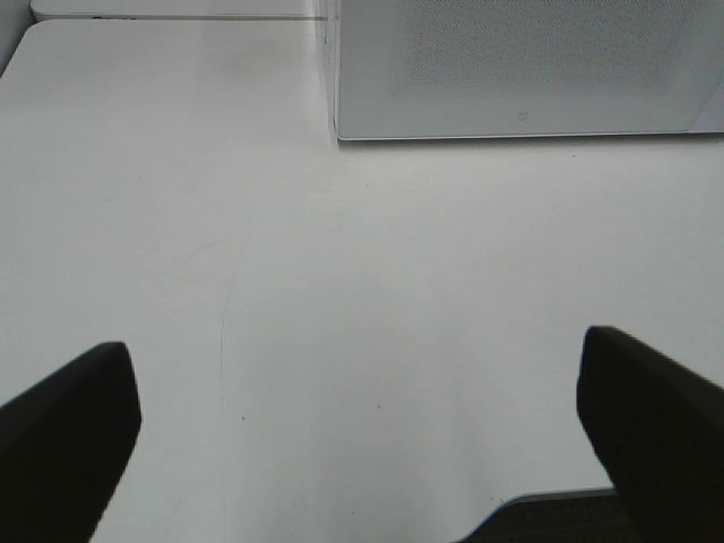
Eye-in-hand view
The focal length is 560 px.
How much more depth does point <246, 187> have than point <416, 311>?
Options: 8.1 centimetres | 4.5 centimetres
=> 8.1 centimetres
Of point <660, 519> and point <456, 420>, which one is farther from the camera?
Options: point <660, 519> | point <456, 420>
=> point <456, 420>
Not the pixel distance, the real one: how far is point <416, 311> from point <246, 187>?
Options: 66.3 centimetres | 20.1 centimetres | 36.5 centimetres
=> 20.1 centimetres
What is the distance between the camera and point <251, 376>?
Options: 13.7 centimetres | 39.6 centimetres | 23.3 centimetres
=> 39.6 centimetres
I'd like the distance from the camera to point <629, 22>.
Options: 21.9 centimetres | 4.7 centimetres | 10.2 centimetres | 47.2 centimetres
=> 47.2 centimetres
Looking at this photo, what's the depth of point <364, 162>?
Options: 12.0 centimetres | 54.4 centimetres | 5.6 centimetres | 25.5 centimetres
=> 54.4 centimetres
